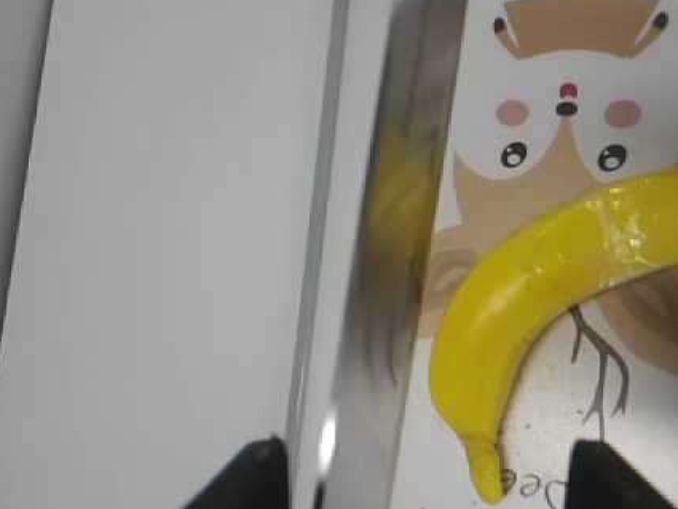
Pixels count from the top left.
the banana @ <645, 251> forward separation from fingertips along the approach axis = 153 mm
